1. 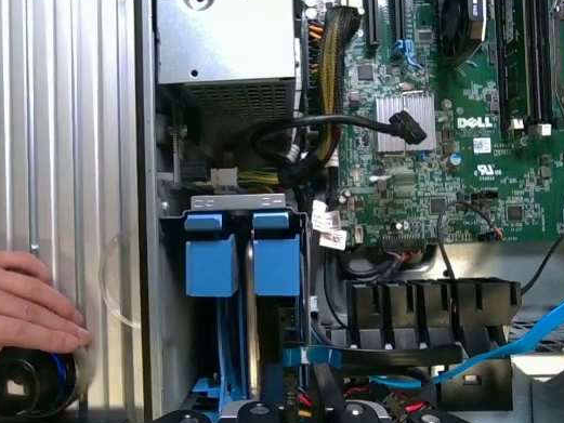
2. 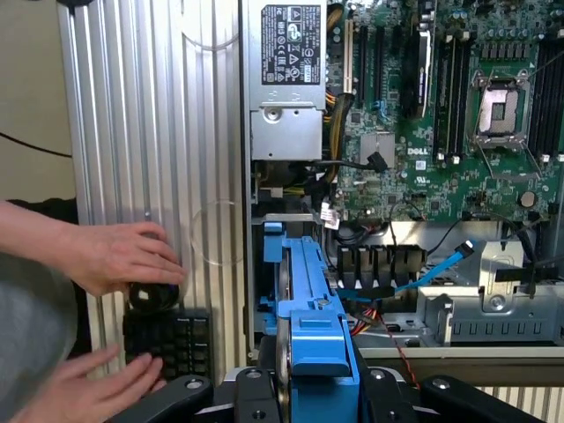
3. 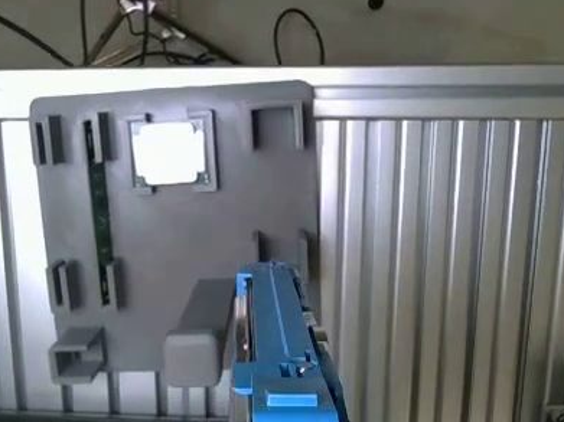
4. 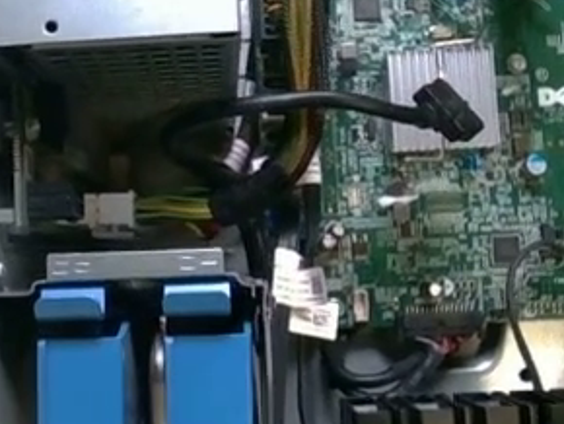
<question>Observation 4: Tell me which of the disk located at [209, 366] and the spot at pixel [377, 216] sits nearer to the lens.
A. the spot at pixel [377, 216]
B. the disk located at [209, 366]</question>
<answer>B</answer>
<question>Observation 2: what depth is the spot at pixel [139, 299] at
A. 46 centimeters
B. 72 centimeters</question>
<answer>A</answer>
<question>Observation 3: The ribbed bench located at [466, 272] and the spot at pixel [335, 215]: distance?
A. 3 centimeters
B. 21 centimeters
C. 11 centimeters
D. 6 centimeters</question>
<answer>C</answer>
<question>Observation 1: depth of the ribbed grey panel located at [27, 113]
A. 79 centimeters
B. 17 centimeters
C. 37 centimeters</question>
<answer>C</answer>
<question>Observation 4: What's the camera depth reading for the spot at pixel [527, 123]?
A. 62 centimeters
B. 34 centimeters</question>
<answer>B</answer>
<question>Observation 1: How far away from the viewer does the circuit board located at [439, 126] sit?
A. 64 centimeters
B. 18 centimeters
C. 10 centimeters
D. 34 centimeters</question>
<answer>D</answer>
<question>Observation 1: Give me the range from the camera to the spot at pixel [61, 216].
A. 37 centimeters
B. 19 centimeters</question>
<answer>A</answer>
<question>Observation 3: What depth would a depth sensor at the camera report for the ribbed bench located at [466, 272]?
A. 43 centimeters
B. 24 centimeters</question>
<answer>A</answer>
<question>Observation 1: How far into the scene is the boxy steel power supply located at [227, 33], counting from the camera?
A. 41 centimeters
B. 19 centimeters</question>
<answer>B</answer>
